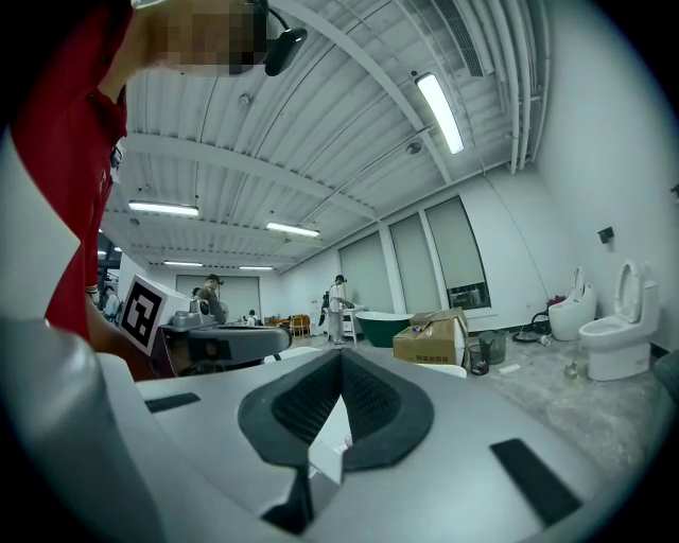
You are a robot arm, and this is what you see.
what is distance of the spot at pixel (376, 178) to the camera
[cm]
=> 255.0 cm.
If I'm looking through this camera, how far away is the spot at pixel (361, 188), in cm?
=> 277.7 cm.
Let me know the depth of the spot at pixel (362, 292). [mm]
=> 4146 mm.
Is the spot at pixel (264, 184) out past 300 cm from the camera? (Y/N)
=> N.
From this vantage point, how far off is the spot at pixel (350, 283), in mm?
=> 4444 mm.
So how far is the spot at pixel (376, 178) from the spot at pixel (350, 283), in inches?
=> 108.9 in.
